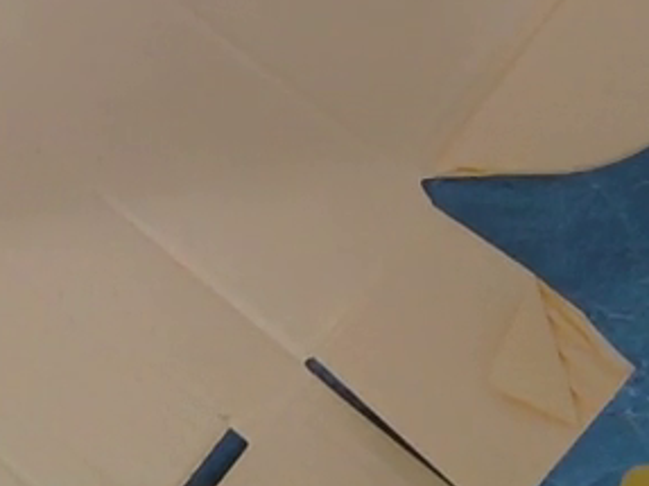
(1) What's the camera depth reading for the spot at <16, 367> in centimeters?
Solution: 17.1 cm
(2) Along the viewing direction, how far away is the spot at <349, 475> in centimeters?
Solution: 17.0 cm
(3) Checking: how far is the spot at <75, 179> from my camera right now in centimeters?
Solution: 17.2 cm
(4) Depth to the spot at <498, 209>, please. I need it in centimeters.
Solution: 17.1 cm
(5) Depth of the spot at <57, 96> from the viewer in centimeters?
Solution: 17.2 cm
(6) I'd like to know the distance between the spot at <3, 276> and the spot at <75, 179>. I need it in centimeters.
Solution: 2.4 cm
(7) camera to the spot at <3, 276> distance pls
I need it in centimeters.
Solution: 17.1 cm
